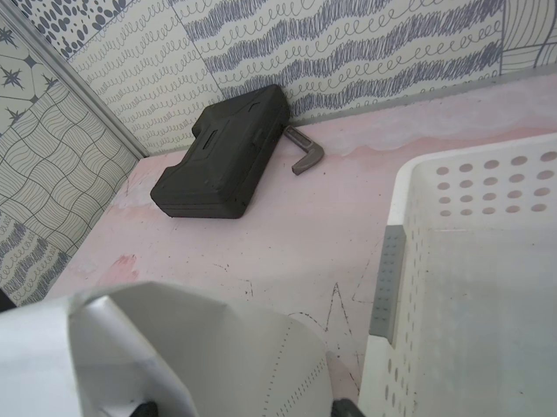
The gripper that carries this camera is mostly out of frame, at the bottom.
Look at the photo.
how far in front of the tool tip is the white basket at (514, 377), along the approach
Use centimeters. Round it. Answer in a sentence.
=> The remaining forward travel before the fingers are even with the white basket at (514, 377) is 8 cm.
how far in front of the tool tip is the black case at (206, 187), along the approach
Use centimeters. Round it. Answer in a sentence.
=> The remaining forward travel before the fingers are even with the black case at (206, 187) is 36 cm.
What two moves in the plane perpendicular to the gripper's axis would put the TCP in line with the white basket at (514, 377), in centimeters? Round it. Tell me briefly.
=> It's 19 cm right and 8 cm down.
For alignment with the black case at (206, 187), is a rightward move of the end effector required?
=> no
